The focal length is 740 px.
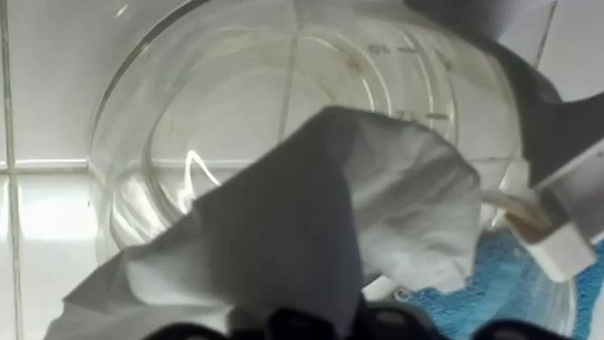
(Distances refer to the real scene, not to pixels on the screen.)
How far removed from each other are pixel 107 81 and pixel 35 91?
2.8 centimetres

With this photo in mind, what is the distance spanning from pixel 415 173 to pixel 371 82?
15.1 cm

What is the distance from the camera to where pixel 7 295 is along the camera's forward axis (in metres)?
0.313

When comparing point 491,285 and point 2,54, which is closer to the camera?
point 2,54

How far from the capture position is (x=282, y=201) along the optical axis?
0.151 meters

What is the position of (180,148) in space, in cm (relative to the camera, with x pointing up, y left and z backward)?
(0.9, 5.1, -30.6)

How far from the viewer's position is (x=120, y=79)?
0.933ft

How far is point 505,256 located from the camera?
371 millimetres

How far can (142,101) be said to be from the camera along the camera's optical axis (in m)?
0.292

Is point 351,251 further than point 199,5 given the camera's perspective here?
No

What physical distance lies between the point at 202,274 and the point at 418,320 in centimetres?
4.3

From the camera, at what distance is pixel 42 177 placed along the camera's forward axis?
0.961 feet

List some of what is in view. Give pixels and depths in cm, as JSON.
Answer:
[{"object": "pot", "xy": [256, 60], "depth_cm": 29.9}, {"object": "tissue", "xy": [283, 235], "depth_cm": 14.6}]

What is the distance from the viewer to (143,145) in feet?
0.986

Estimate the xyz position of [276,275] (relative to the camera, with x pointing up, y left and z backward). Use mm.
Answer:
(-20, 5, -142)

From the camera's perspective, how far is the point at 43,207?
0.981 ft

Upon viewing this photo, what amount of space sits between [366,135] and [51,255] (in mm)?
198

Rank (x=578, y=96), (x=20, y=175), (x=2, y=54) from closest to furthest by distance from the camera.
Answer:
(x=2, y=54) → (x=20, y=175) → (x=578, y=96)
